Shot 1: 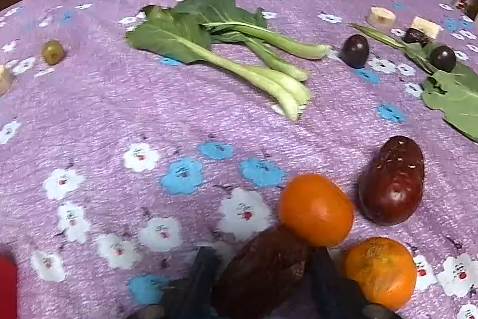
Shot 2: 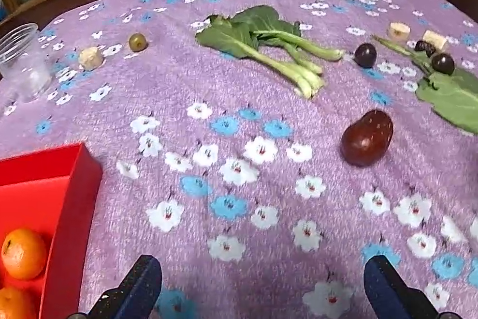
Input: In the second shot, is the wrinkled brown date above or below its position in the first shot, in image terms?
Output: above
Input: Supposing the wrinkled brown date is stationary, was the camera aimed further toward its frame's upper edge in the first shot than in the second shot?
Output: yes
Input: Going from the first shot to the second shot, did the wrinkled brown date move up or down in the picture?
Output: up
